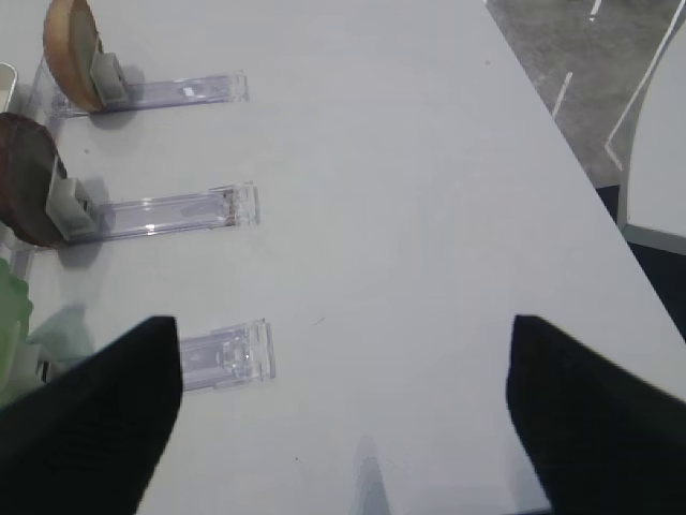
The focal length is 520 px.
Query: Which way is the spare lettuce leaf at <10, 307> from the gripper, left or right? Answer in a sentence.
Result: With the gripper as reference, the spare lettuce leaf at <10, 307> sits to the left.
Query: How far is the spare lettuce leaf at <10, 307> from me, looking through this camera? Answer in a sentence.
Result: The camera depth at the spare lettuce leaf at <10, 307> is 300 mm.
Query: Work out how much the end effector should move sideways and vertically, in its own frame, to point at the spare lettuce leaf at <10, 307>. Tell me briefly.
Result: It's 189 mm to the left and 77 mm down.
